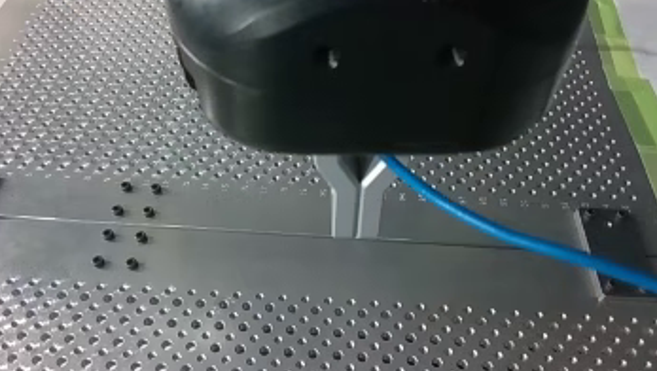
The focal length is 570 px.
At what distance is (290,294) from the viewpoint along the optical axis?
19.68 inches

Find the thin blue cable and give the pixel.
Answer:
(510,235)

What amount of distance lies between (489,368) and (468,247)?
119mm

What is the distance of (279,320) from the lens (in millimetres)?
483

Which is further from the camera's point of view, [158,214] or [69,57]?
[69,57]

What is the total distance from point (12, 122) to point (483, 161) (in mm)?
516

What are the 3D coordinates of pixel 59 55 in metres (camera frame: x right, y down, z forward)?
(-0.333, -0.161, 0.713)

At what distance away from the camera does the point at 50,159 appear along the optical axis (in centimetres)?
59.7

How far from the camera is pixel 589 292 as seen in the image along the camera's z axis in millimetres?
513

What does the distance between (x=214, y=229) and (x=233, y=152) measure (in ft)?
0.34

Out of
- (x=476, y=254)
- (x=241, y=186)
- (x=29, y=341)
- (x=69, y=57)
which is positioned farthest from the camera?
(x=69, y=57)

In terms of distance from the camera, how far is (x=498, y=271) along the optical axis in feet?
1.72

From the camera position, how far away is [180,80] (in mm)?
687

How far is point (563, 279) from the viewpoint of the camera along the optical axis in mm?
521

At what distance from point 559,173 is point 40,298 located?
51.4 cm

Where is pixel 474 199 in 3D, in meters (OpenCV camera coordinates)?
(0.145, 0.014, 0.579)

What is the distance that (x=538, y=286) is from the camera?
20.28 inches

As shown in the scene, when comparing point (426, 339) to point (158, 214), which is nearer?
point (426, 339)
